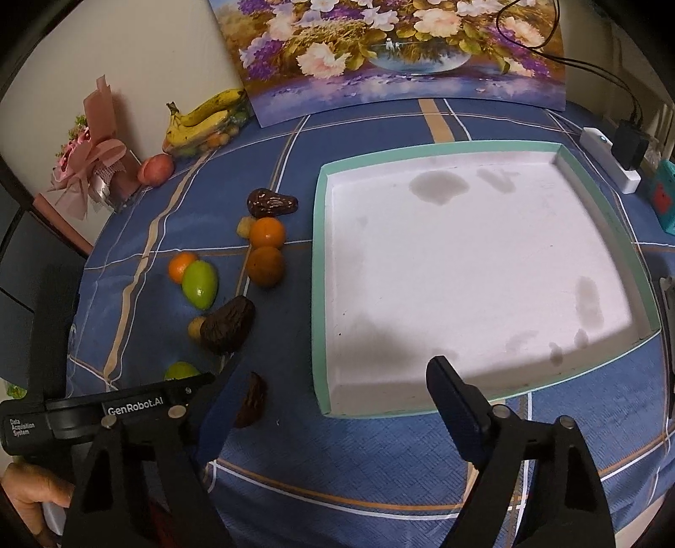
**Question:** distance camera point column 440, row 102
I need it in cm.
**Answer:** 29.9 cm

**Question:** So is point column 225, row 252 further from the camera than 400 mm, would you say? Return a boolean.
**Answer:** false

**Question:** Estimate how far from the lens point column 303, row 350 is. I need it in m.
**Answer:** 0.189 m

